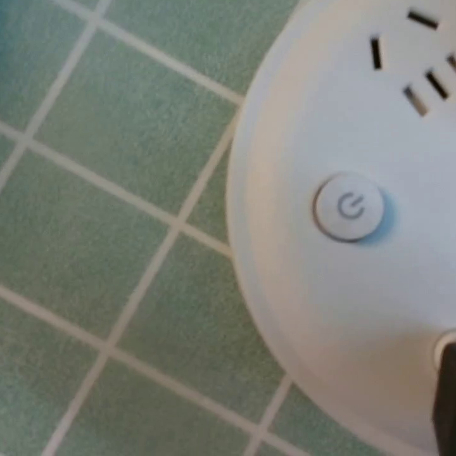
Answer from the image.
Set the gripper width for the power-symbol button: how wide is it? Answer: 14mm
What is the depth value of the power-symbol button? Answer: 120mm
